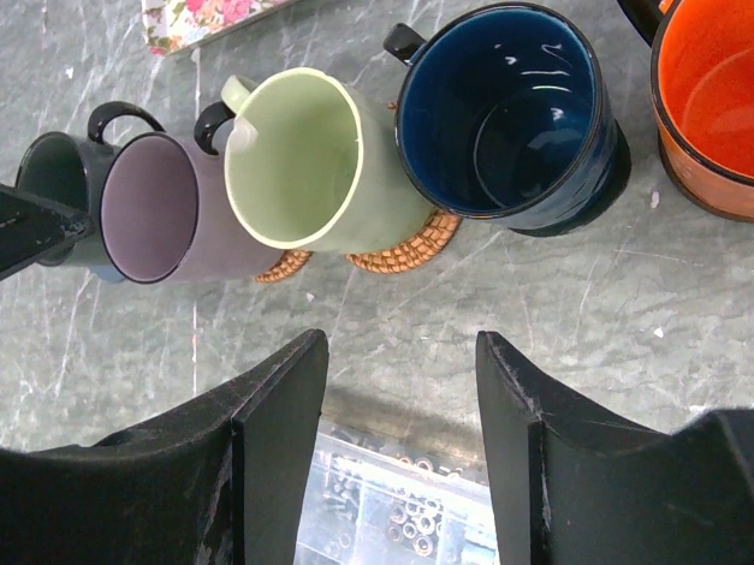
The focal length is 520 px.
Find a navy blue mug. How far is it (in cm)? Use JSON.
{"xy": [511, 143], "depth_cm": 29.2}
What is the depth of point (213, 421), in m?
0.081
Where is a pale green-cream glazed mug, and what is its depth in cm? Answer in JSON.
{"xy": [324, 197], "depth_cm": 32.8}
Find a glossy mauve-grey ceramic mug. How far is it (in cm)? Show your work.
Pixel: (154, 203)
Endpoints: (125, 146), (213, 280)
Size in the image = √((213 - 125)² + (280 - 146)²) = 160 px
Physical size ≈ 9.5 cm
Distance = focal length × physical size / size in the image = 520 × 9.5 / 160 = 30.9 cm
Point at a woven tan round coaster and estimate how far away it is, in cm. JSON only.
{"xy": [292, 261], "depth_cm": 36.8}
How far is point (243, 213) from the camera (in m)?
0.267
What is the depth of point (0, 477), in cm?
3.9
